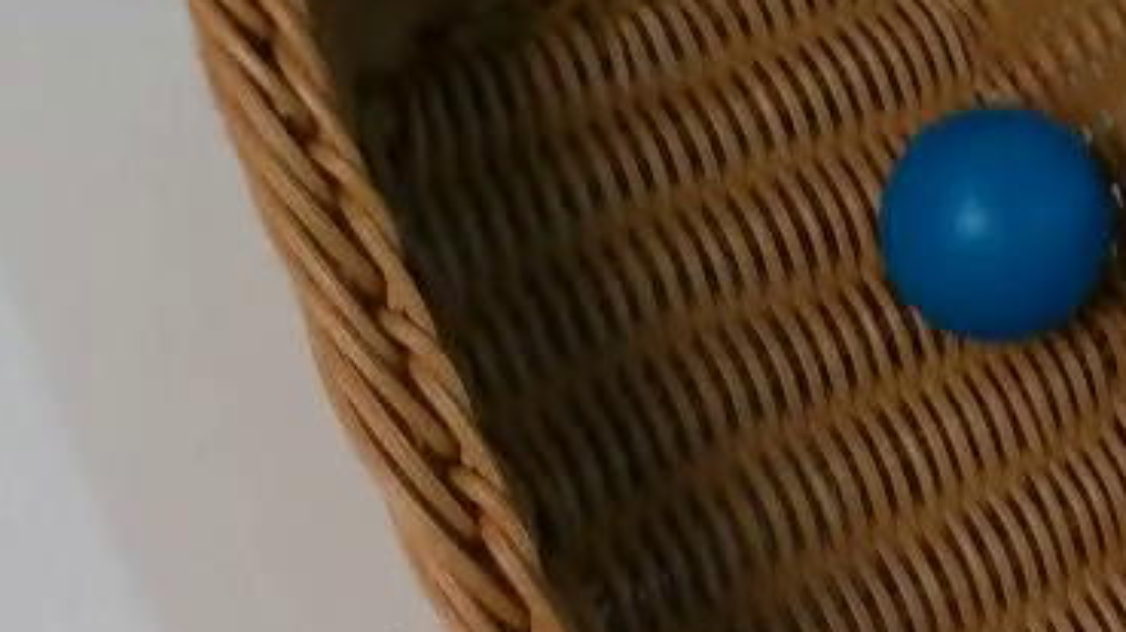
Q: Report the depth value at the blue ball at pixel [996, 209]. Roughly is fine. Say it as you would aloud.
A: three hundred sixty-four millimetres
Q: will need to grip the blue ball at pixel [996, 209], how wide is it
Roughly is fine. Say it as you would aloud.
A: forty-six millimetres
